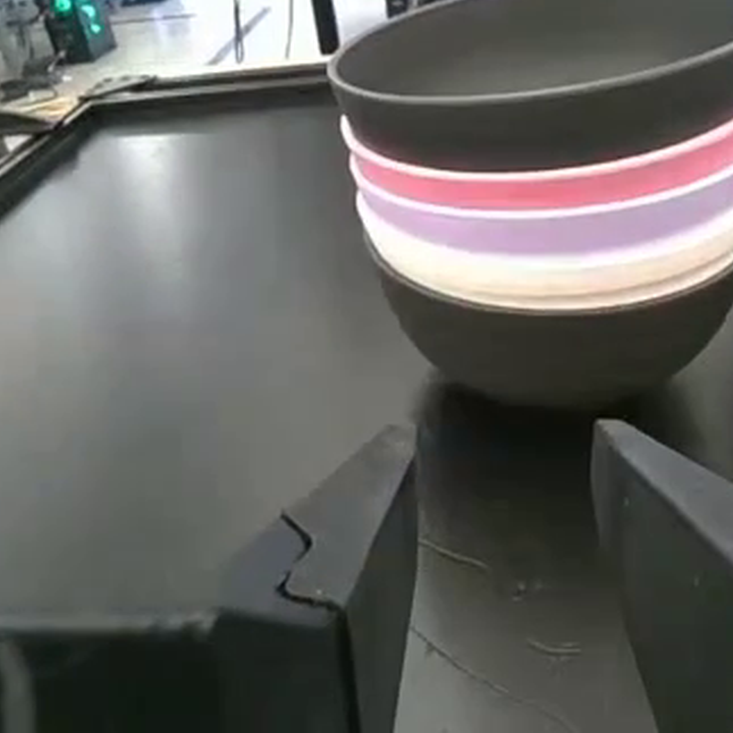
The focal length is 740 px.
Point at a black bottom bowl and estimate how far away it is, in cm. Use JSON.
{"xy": [561, 336], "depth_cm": 23.0}
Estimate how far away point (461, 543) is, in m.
0.258
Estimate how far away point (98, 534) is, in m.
0.279
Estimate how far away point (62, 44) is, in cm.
421.7
